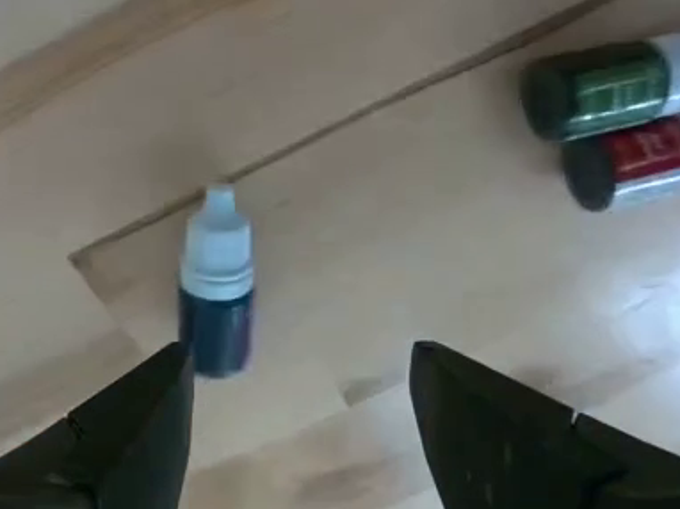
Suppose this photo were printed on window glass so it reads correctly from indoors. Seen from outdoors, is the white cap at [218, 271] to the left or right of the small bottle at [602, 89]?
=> right
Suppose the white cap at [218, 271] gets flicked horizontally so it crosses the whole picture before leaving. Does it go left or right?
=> right
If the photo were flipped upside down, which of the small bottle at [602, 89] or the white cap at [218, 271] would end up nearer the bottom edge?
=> the small bottle
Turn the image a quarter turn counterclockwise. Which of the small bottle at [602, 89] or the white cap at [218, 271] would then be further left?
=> the small bottle
